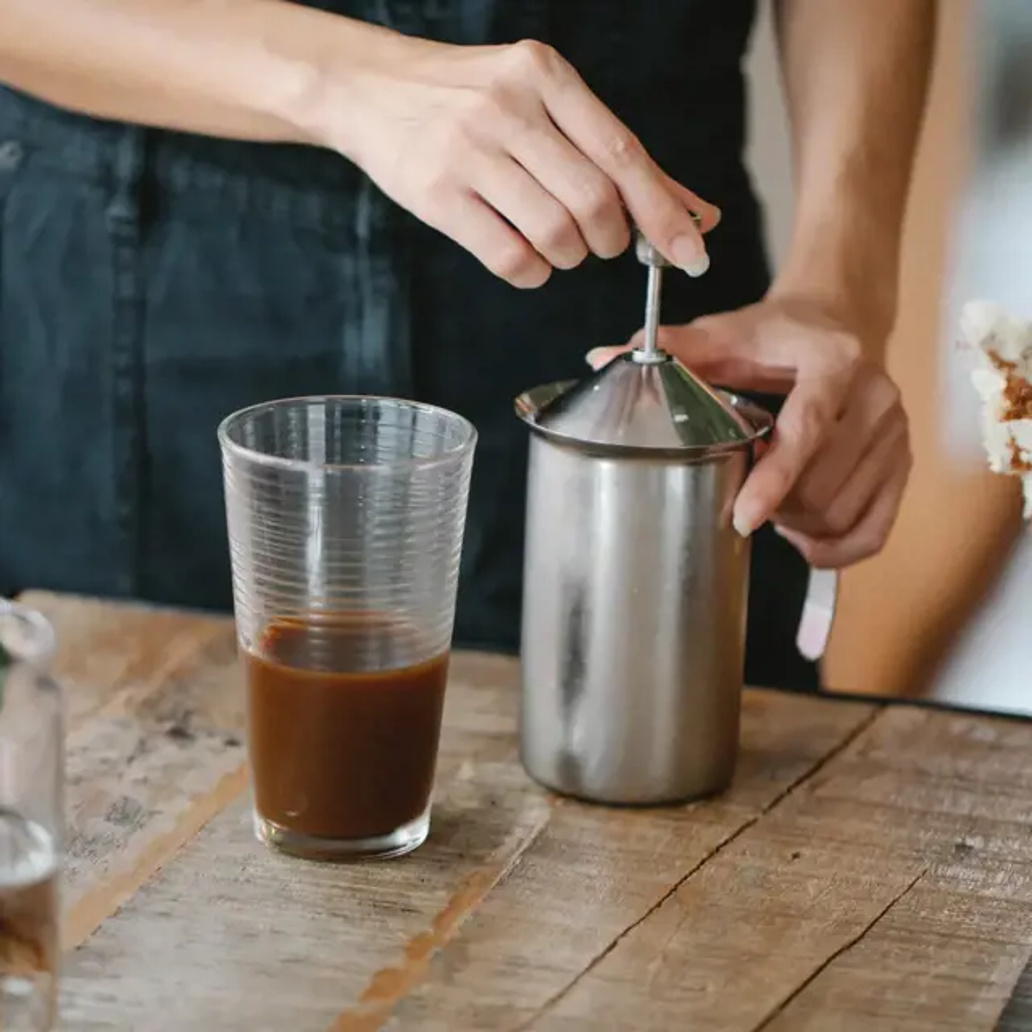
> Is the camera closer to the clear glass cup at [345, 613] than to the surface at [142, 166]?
yep
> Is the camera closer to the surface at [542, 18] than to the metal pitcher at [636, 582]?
nope
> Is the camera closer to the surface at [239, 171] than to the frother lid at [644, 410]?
nope
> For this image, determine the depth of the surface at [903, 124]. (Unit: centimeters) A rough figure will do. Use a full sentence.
The surface at [903, 124] lies at roughly 121 cm from the camera.
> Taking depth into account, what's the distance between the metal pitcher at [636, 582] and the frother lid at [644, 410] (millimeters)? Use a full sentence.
The 3D distance between the metal pitcher at [636, 582] and the frother lid at [644, 410] comes to 63 mm.
